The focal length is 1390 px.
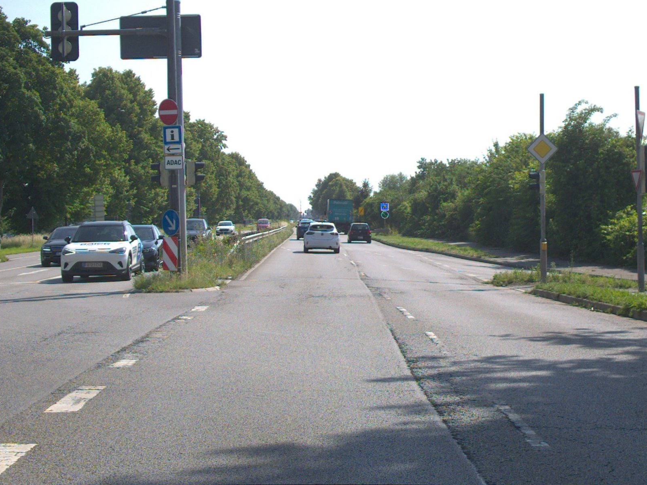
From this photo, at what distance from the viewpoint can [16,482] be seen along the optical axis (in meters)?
7.89

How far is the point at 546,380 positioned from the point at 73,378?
14.3ft

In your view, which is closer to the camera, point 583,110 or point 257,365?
point 257,365

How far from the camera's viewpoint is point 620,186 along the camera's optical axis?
57413mm

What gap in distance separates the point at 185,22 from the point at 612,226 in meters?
28.9

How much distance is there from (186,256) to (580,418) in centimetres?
2141

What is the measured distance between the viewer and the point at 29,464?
332 inches

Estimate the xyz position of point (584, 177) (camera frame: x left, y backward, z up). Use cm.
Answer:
(-1093, -5809, 272)

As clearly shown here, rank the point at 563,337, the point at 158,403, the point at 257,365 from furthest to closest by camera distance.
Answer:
the point at 563,337 > the point at 257,365 > the point at 158,403

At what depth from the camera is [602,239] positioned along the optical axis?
189 feet

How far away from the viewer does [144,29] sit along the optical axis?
32.3m

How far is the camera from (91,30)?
3220 centimetres

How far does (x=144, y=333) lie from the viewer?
17.9m

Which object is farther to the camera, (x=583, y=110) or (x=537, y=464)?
(x=583, y=110)

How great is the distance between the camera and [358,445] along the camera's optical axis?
9.14 meters

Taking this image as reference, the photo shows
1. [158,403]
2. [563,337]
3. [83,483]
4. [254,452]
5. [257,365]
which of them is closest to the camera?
[83,483]

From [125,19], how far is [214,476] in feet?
83.5

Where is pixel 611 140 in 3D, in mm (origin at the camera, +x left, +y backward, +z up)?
(-12108, -58241, 4239)

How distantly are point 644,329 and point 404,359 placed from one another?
509cm

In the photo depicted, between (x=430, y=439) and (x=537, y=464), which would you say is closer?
(x=537, y=464)

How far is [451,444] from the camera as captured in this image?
9138 millimetres

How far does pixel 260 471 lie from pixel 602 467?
2043 mm

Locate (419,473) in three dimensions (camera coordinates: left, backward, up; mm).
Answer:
(-562, -8117, -1345)
